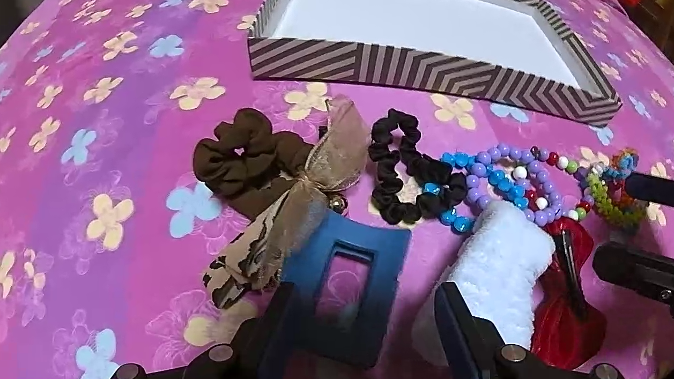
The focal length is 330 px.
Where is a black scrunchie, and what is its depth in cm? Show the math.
Location: (423, 168)
Edge pixels: (371, 134), (438, 215)
Size in the image = sqrt((438 - 371)**2 + (215 - 134)**2) = 105 px
Real size ~ 5.7 cm
Distance = focal length * real size / size in the image = 330 * 5.7 / 105 = 17.9 cm
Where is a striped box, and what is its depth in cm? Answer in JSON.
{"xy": [275, 59], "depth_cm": 21.3}
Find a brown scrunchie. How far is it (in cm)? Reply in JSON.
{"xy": [236, 177], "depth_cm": 15.2}
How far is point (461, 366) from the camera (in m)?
0.08
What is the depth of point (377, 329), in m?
0.14
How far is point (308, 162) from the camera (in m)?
0.16
